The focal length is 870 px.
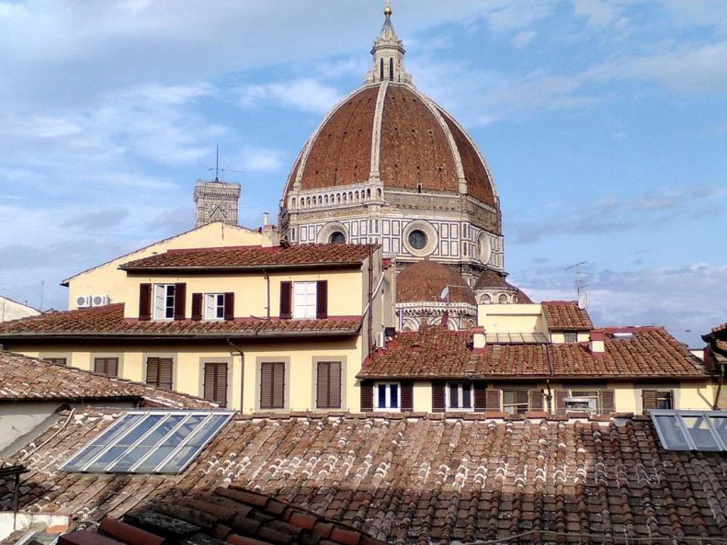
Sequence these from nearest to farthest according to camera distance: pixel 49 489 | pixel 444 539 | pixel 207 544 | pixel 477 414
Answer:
1. pixel 207 544
2. pixel 444 539
3. pixel 49 489
4. pixel 477 414

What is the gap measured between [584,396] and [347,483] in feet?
51.3

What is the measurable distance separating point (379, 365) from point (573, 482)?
15.5m

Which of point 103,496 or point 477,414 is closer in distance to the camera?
point 103,496

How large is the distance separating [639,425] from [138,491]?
26.9 ft

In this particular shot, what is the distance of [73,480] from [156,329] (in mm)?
15389

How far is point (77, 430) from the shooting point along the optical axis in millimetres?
15128

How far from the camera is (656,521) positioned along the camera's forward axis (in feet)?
35.4

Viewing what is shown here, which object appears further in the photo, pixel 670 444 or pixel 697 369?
pixel 697 369

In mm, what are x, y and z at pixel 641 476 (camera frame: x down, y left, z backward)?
(2895, -3938, -12360)

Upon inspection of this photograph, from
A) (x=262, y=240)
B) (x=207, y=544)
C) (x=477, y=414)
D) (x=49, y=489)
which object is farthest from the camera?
(x=262, y=240)

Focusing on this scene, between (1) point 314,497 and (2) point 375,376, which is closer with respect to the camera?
(1) point 314,497

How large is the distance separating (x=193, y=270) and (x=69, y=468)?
1586 cm

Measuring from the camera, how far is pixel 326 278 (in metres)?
27.7

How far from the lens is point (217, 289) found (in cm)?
2871

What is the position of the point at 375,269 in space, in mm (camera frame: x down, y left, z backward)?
(-95, -415, -30311)

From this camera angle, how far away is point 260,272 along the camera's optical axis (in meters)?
28.1

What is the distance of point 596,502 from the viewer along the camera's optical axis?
37.7ft

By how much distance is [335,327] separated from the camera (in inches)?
1043

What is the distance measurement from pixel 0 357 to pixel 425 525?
1005 centimetres

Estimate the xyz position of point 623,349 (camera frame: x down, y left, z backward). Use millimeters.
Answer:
(2508, -8447, -28297)

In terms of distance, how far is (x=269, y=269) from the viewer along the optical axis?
27980mm

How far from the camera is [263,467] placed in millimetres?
13232
